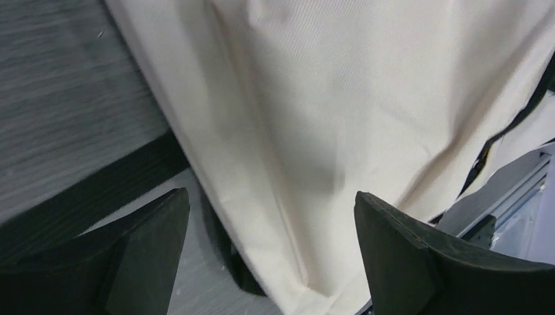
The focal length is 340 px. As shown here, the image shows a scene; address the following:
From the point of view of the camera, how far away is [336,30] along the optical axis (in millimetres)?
124

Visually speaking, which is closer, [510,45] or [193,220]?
[510,45]

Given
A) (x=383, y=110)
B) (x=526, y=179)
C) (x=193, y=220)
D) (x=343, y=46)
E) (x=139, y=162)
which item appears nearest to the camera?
(x=343, y=46)

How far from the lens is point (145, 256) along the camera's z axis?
100mm

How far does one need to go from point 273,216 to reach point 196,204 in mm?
54

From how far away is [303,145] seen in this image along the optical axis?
0.472ft

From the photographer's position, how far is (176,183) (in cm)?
20.6

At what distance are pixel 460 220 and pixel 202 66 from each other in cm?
45.9

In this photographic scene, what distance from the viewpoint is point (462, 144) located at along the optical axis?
0.571 feet

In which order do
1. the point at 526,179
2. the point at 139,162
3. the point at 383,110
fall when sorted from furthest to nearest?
the point at 526,179 → the point at 139,162 → the point at 383,110

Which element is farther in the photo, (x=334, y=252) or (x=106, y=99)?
(x=334, y=252)

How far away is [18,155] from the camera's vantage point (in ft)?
0.51

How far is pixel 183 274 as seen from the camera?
0.23 meters

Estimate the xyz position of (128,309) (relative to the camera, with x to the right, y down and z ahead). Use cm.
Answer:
(-4.0, 4.0, 8.9)

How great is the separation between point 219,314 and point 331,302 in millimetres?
91

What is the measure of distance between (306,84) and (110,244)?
8.5cm

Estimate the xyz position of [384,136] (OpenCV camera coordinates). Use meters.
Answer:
(0.051, -0.010, 0.159)

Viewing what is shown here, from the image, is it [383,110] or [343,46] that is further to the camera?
[383,110]

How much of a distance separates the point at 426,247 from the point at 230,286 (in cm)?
20.5

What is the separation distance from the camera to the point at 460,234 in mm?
489

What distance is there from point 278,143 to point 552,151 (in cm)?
69.3

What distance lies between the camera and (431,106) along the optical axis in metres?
0.16

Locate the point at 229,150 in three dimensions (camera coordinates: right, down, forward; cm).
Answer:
(-2.4, -0.3, 16.6)
